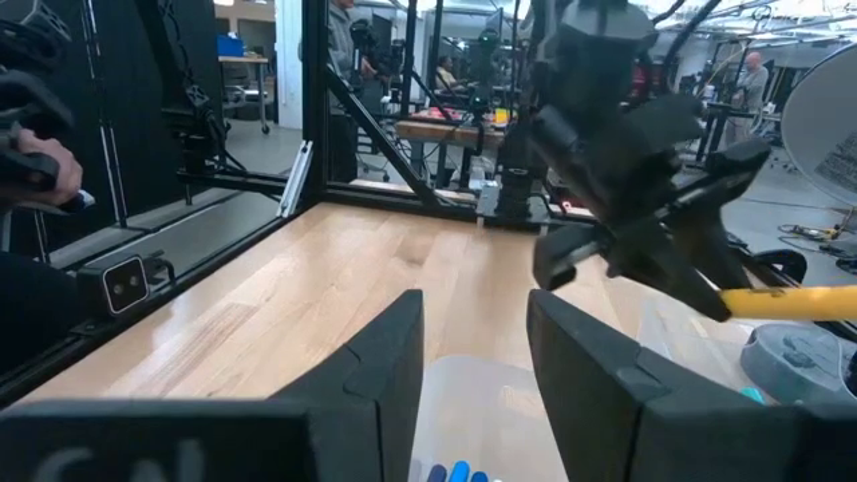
Lining my fingers up with the yellow marker at column 825, row 303 takes a sideways move of 8.2 inches right.
The approach depth from the fingertips to the yellow marker at column 825, row 303 is about 4.3 inches.
